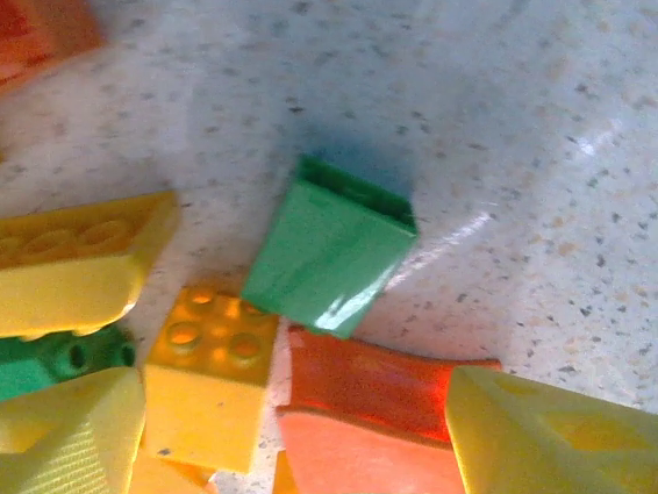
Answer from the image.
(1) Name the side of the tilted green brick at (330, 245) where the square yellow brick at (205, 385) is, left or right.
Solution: left
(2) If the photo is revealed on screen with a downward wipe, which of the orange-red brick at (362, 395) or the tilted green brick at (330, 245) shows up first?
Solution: the tilted green brick
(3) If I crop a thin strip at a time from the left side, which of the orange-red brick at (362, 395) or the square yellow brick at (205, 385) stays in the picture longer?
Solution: the orange-red brick
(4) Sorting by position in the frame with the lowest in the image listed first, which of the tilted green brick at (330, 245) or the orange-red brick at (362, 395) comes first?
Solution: the orange-red brick
